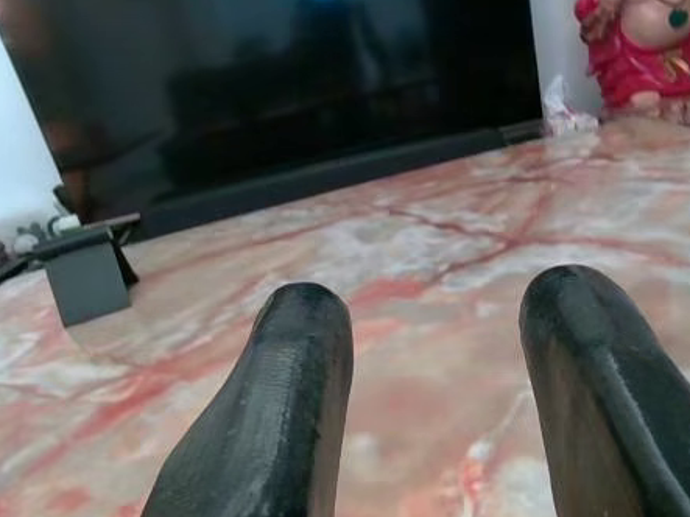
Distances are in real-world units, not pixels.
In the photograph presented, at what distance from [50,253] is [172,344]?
0.191 metres

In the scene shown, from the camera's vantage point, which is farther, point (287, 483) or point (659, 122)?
point (659, 122)

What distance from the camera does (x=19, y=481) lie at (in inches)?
15.21

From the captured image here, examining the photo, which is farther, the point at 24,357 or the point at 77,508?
the point at 24,357

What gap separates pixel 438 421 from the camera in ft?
1.086

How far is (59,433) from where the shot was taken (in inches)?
16.78

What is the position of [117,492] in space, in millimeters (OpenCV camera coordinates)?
(-123, 128, 349)

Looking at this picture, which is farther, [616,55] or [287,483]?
[616,55]

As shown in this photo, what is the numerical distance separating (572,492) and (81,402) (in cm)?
44.4

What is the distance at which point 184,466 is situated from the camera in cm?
6.4

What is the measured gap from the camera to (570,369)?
7.8 cm

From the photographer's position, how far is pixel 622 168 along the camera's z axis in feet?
2.113

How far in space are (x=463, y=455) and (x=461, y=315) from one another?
0.472 feet

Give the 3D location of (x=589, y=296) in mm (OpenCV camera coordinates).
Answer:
(35, 6, 89)

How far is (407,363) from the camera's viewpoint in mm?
393

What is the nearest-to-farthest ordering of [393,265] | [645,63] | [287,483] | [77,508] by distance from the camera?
1. [287,483]
2. [77,508]
3. [393,265]
4. [645,63]

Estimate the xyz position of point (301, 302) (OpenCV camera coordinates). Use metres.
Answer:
(-0.006, 0.007, 0.096)

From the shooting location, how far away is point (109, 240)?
2.069 feet

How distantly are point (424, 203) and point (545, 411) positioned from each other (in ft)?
2.011

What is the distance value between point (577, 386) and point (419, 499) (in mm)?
228

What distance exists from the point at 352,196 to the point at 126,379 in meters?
0.399

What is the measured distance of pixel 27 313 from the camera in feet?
2.273

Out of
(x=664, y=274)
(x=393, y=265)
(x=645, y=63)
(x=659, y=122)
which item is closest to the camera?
(x=664, y=274)
